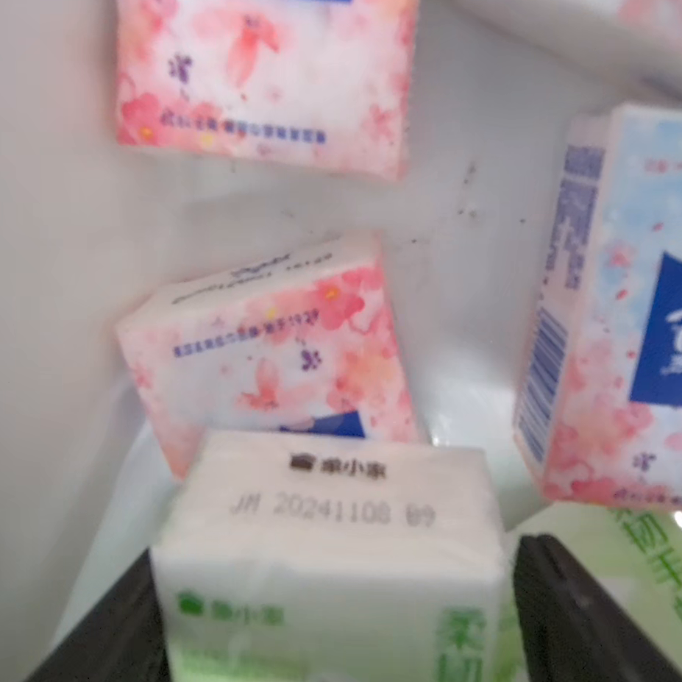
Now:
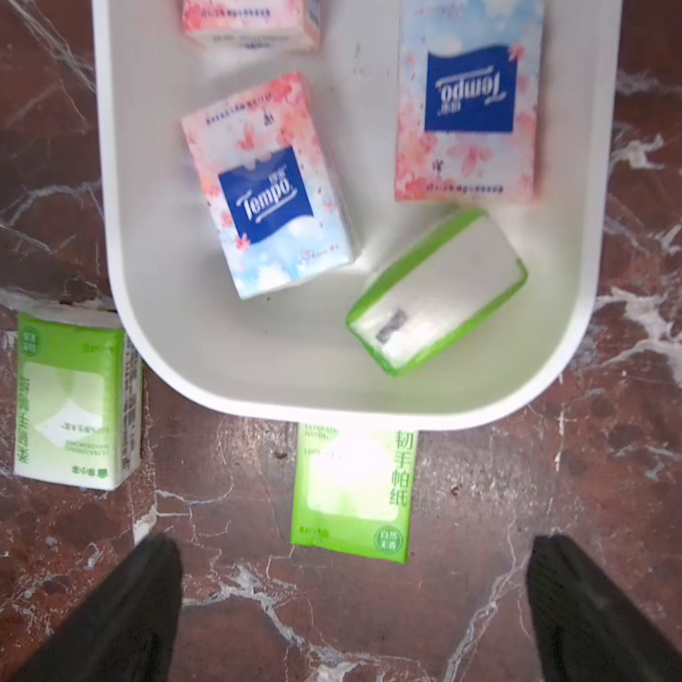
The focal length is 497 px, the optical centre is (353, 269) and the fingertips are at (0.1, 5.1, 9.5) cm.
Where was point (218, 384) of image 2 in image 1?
out of view
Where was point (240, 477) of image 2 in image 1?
out of view
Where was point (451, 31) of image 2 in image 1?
out of view
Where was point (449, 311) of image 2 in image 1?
out of view
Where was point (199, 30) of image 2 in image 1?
[156, 147]
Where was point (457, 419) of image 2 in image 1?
out of view
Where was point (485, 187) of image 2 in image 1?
out of view
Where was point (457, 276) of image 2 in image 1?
out of view
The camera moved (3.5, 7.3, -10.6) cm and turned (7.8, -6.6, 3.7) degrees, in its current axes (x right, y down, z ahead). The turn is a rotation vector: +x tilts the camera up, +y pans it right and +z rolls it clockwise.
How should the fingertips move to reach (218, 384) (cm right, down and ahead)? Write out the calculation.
In image 1: out of view, so can't triangulate
Depth ≈ 18.2 cm
Right of the camera ≈ -4.9 cm
Down from the camera ≈ 3.9 cm
From the fingertips = (right, down, depth) - fingertips = (-4.9, 3.9, 18.2) - (0.1, 5.1, 9.5) = (-5.0, -1.2, 8.7) cm
Would closing now pinch that exact spot? no
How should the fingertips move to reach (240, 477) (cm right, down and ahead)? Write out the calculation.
In image 1: out of view, so can't triangulate
Depth ≈ 25.3 cm
Right of the camera ≈ -5.7 cm
Down from the camera ≈ 9.9 cm
From the fingertips = (right, down, depth) - fingertips = (-5.7, 9.9, 25.3) - (0.1, 5.1, 9.5) = (-5.8, 4.8, 15.8) cm
Would closing now pinch that exact spot? no
